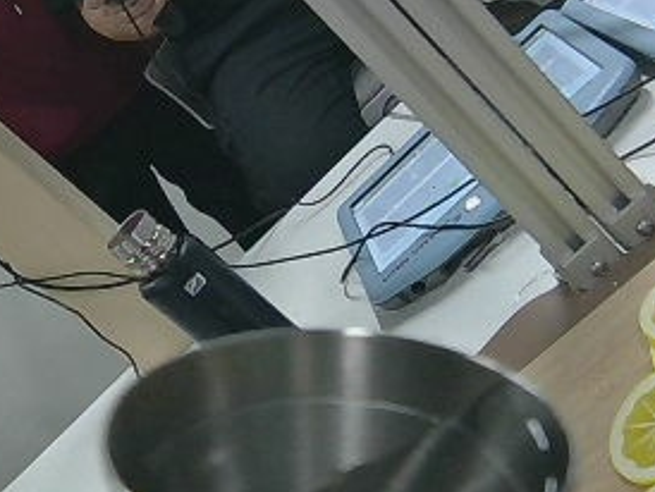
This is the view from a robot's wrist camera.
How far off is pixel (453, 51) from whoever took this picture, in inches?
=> 22.3in or so.
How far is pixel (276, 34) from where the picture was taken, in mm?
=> It's 1527mm away.
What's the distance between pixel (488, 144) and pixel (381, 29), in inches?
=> Approximately 3.4in.
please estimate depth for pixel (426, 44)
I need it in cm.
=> It's 56.3cm away.
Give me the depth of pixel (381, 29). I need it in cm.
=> I'd estimate 55.6cm.
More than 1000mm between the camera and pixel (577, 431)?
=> No
